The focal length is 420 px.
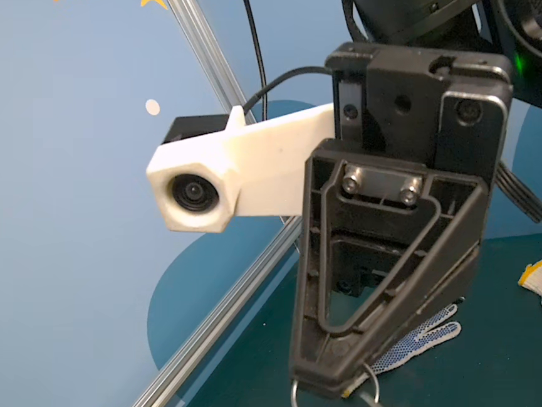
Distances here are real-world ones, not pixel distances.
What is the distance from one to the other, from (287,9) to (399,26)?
1.975 ft

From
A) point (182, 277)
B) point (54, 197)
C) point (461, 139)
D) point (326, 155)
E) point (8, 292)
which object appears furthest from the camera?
point (182, 277)

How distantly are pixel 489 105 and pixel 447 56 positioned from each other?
0.03 meters

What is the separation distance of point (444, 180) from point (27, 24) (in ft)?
2.19

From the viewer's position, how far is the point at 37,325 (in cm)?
60.6

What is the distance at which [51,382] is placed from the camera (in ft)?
1.99

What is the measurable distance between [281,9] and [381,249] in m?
0.68

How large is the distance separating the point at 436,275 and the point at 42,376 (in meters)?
0.62

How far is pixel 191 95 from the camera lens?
82.6 centimetres

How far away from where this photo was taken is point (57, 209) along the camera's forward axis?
645 millimetres

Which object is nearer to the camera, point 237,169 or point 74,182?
point 237,169

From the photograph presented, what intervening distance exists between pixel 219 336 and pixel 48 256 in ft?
0.89

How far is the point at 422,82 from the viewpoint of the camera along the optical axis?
13.2 cm

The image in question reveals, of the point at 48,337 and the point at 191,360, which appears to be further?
the point at 191,360

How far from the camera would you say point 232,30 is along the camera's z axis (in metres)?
0.82

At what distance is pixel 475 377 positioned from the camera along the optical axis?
46.2 centimetres

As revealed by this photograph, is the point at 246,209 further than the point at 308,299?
Yes

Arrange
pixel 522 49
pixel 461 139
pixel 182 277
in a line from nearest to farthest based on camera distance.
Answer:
1. pixel 461 139
2. pixel 522 49
3. pixel 182 277

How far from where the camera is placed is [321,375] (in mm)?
106

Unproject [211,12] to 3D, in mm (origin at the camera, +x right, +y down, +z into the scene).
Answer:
(-95, -311, 829)

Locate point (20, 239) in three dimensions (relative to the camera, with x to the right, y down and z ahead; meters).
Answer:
(-0.312, 0.048, 0.608)

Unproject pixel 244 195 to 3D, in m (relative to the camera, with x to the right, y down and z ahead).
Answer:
(-0.010, -0.002, 0.188)

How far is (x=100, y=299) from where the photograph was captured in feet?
2.18
